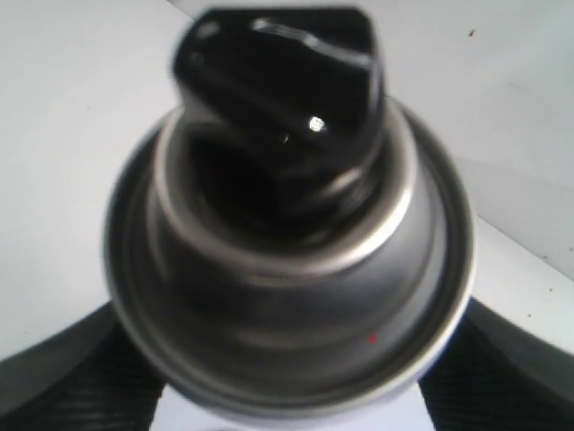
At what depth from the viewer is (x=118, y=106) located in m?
0.56

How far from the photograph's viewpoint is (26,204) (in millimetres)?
438

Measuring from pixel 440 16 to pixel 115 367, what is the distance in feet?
1.52

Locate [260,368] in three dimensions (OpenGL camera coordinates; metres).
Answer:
(-0.005, -0.027, -0.082)

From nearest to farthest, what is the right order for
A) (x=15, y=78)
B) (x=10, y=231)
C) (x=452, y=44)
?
(x=10, y=231) → (x=452, y=44) → (x=15, y=78)

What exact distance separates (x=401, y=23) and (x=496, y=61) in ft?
0.36

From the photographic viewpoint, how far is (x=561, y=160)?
43.8 cm

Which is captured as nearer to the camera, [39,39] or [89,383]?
[89,383]

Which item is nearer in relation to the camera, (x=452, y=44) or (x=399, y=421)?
(x=399, y=421)

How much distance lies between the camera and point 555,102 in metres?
0.41

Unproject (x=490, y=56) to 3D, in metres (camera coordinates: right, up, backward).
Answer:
(0.196, 0.153, -0.432)

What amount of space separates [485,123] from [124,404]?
0.47 metres

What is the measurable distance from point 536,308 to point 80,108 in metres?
0.56

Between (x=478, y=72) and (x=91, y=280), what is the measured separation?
416mm

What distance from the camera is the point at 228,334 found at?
0.270 ft

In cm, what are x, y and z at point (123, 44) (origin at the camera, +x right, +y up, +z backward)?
(-24.3, 25.5, -66.7)

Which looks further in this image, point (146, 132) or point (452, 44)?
point (146, 132)

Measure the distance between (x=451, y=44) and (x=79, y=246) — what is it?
41.1 cm

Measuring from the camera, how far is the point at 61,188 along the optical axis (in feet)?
1.51

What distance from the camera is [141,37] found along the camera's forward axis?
0.69m

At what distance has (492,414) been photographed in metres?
0.09

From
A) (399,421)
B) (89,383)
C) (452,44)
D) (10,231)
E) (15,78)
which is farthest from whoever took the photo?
(15,78)

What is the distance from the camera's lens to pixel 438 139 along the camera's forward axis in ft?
1.72
